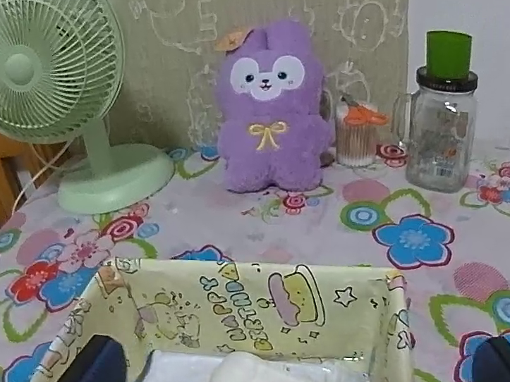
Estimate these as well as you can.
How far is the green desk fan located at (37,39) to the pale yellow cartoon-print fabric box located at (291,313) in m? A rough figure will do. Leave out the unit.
0.36
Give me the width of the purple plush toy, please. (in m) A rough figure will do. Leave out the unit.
0.12
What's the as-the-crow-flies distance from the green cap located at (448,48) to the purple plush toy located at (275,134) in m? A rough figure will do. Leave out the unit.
0.22
